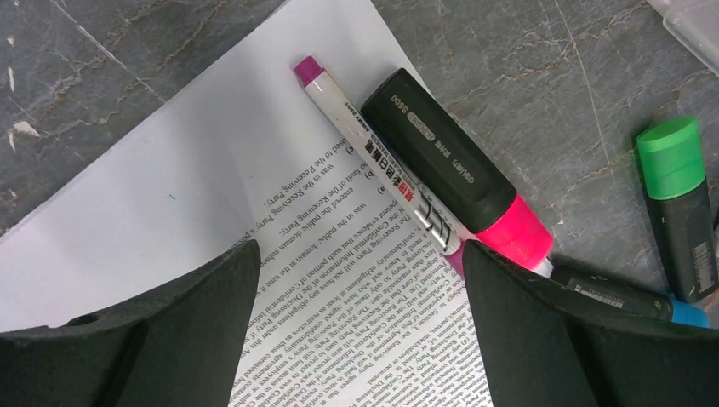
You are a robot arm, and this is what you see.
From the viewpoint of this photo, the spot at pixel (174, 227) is 15cm away.
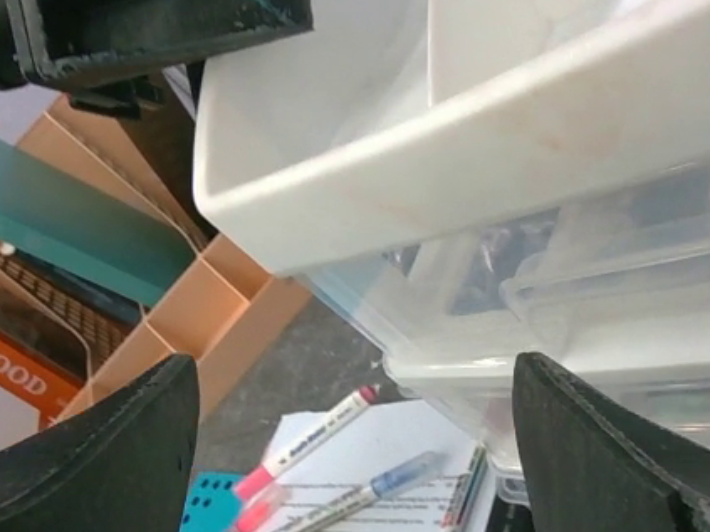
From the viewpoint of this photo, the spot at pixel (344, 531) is 42cm away.
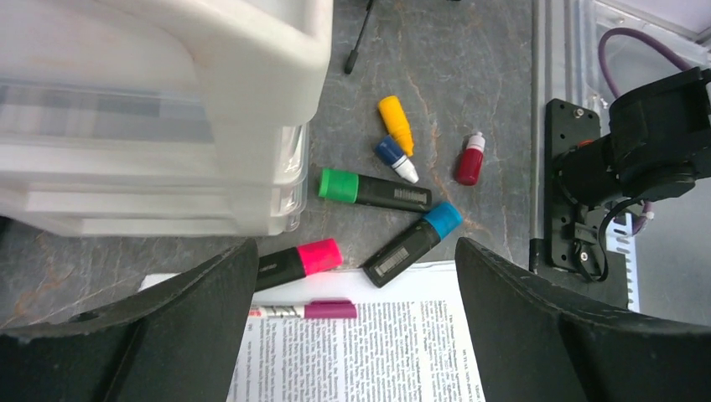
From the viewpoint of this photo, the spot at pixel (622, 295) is 37cm away.
